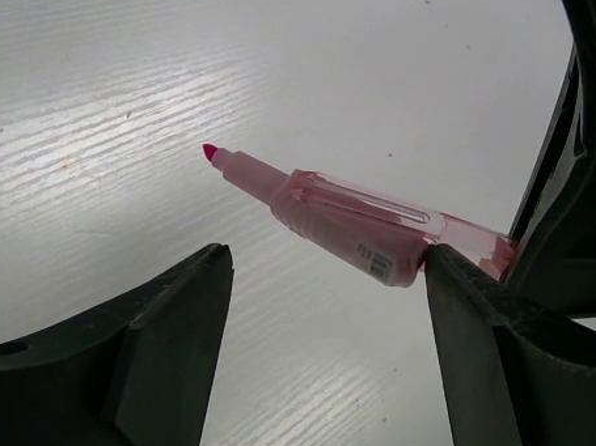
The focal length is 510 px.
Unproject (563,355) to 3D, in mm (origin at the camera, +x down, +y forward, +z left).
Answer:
(18, 66, -35)

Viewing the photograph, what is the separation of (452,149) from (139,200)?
0.199 metres

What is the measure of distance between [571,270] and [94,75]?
0.211 meters

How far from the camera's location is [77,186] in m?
0.223

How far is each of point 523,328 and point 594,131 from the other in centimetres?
3.6

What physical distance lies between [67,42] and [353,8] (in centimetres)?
16.9

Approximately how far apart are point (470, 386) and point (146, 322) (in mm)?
60

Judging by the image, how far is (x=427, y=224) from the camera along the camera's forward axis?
147mm

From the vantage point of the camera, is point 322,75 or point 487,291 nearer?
point 487,291

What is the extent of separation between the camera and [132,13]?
0.823 feet

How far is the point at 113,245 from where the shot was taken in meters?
0.224

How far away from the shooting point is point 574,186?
9.7 cm

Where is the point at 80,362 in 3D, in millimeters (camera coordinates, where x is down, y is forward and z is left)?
(18, 71, 28)

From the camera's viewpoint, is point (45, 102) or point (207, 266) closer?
point (207, 266)

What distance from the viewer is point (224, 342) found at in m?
0.235

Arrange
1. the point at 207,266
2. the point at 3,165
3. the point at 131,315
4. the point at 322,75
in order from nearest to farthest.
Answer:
the point at 131,315 < the point at 207,266 < the point at 3,165 < the point at 322,75

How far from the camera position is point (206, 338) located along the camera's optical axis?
12.6 cm

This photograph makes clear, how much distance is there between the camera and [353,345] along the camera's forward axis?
0.263 metres

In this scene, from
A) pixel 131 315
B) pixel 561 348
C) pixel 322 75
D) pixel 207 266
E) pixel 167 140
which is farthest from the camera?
pixel 322 75

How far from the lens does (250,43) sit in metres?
0.276

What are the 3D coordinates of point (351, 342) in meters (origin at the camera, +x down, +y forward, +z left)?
(0.061, 0.263, -0.028)

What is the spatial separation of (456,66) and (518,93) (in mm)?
62
